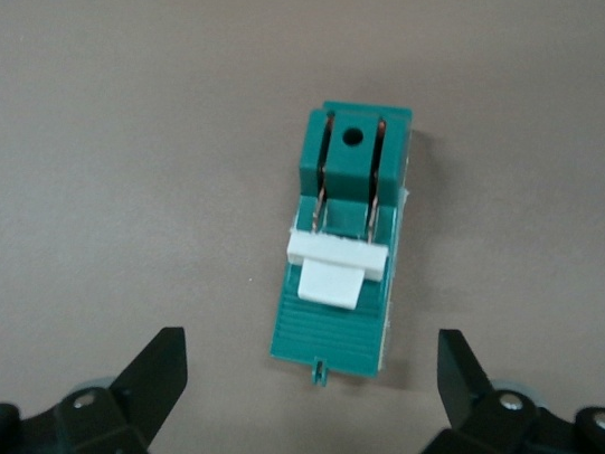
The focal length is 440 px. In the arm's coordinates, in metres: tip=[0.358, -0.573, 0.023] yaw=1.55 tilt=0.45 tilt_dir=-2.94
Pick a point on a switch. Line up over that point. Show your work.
Switch: pixel (348, 198)
Going straight down, the gripper lands at: (314, 354)
Offset right in the image ≈ 0.016 m
Offset up in the image ≈ 0.061 m
Image right, in the arm's axes = (cos(yaw), sin(yaw)) = (cos(1.55), sin(1.55)) = (0.021, 1.000)
Image up, in the arm's axes = (-sin(yaw), cos(yaw)) = (-1.000, 0.021)
Move = offset right * image right + offset up * image up = 0.016 * (0.021, 1.000) + 0.061 * (-1.000, 0.021) = (-0.061, 0.017) m
New position = tip + move = (0.358, -0.573) + (-0.061, 0.017) = (0.297, -0.556) m
Length of the move = sqrt((-0.061)^2 + 0.017^2) = 0.063 m
Lined up before moving (within 0.02 m)? 0.063 >= 0.02, so no
